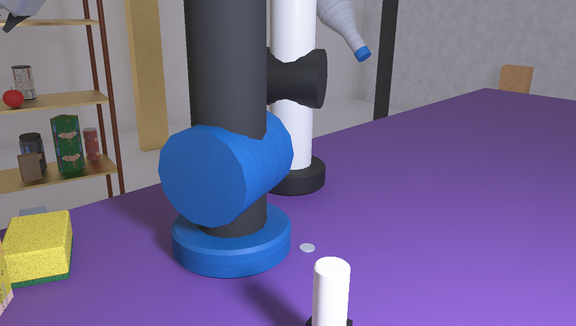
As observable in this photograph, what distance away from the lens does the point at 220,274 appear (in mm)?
473

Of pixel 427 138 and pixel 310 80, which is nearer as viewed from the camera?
pixel 310 80

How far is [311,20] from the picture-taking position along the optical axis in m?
0.63

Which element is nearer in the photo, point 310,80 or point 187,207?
point 187,207

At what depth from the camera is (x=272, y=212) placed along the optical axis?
0.55 m

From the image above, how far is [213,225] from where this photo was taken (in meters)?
0.47

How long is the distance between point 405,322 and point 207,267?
0.20 meters

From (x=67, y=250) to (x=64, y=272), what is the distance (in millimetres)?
25

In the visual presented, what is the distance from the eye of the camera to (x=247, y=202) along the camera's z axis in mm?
450

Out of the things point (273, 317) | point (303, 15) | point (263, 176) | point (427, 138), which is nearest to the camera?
point (273, 317)

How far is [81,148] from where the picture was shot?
1.80 m

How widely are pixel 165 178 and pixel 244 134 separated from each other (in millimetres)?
97

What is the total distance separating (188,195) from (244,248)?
81mm

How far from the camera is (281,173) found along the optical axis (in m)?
0.52

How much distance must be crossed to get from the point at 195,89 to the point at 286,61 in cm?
22.0

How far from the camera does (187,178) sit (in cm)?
46.1

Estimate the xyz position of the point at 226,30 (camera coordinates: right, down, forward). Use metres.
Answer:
(-0.057, -0.122, 0.417)

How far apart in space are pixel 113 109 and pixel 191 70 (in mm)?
1393

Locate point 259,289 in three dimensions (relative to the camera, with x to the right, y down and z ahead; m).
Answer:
(-0.030, 0.130, 0.463)

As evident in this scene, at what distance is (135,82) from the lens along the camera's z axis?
9.125ft

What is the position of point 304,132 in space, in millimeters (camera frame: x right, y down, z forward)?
(25, -46, 676)

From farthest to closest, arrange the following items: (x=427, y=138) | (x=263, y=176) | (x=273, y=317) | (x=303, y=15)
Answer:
(x=427, y=138)
(x=303, y=15)
(x=263, y=176)
(x=273, y=317)
